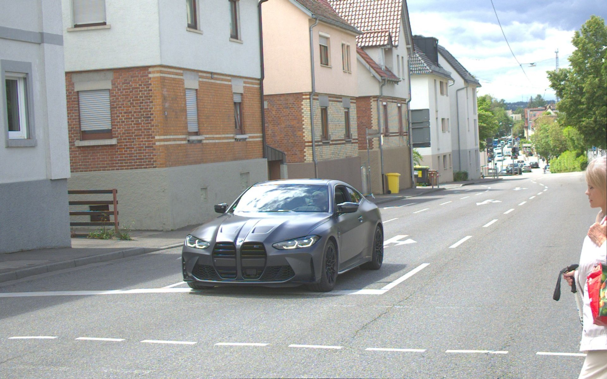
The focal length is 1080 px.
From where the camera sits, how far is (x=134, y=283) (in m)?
15.7

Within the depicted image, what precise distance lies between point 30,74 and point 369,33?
30.8m

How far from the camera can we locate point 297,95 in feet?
141

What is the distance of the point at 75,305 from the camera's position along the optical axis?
13.1 meters

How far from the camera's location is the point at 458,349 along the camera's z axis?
30.2 feet

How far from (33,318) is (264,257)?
284cm

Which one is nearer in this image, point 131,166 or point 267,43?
point 131,166

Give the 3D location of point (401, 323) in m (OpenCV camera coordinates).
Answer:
(1.01, 1.39, 10.97)

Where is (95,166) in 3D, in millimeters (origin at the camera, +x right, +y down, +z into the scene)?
(-5524, -504, 29043)

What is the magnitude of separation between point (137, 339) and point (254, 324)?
1390 millimetres

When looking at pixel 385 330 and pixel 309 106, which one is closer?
pixel 385 330

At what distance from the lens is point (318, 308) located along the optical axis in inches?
475

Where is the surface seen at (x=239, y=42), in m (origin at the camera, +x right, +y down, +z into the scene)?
(-1.94, -4.42, 33.60)

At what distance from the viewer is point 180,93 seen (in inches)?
1138

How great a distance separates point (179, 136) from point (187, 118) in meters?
0.76

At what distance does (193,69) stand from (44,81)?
27.5 ft

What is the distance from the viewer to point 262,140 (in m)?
35.5

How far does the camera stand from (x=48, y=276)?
17.5 meters

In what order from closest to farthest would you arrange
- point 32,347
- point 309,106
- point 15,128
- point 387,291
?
point 32,347 < point 387,291 < point 15,128 < point 309,106

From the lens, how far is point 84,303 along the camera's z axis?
43.3 feet

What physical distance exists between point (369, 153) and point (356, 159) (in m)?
7.89

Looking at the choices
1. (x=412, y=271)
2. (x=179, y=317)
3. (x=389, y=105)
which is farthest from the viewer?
(x=389, y=105)

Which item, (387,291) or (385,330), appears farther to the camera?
(387,291)
